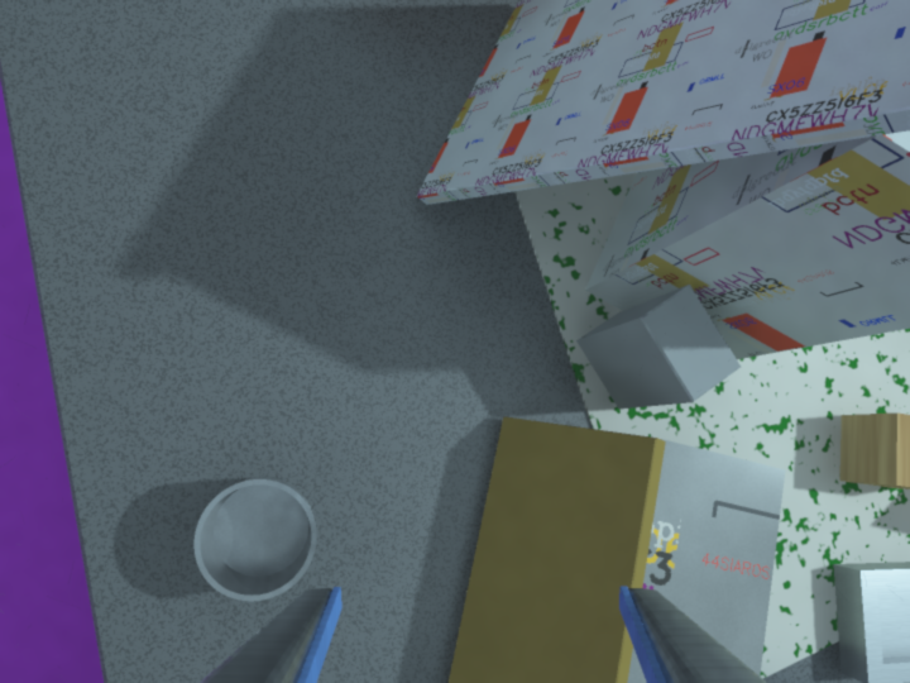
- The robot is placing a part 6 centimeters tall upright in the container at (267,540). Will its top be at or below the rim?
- no
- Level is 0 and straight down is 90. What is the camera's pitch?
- approx. 75°
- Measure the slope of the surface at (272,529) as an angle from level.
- approx. 0°
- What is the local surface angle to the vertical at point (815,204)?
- approx. 0°
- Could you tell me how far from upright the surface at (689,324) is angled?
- approx. 90°
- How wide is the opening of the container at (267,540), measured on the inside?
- approx. 4 centimeters
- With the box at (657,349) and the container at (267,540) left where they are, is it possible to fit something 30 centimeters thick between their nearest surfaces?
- no
